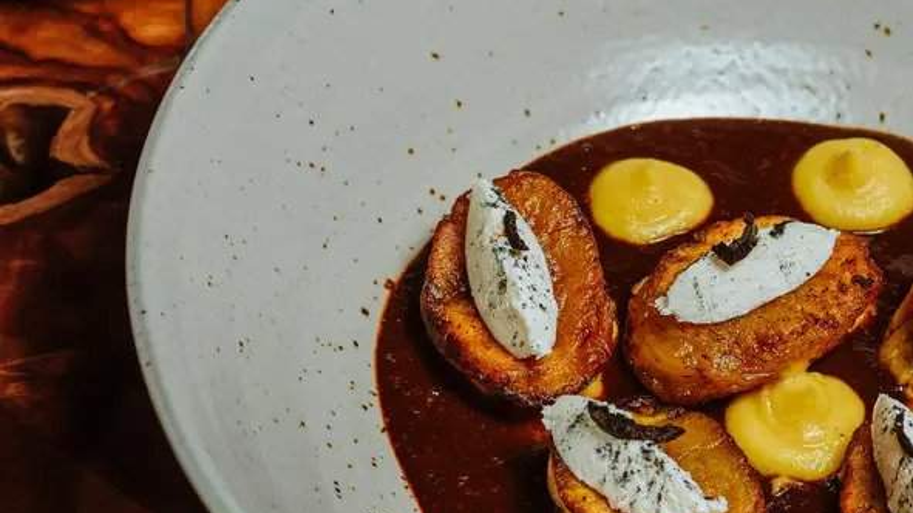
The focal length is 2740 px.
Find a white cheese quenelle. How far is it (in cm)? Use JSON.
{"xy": [626, 462], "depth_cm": 53.8}
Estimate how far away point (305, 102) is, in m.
0.611
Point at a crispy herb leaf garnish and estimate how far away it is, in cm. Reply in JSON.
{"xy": [631, 427], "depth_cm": 54.3}
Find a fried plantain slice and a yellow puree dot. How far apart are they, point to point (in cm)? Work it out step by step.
Fried plantain slice: pixel (753, 331), depth ≈ 58.0 cm
Yellow puree dot: pixel (796, 425), depth ≈ 57.7 cm
Gap in the image plane ≈ 2.1 cm
Depth gap = 58.0 - 57.7 = 0.3 cm
Straight-line distance = √(gap in the image plane² + depth gap²) = √(2.1² + 0.3²) = 2.1 cm
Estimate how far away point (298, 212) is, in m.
0.604
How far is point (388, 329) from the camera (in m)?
0.603
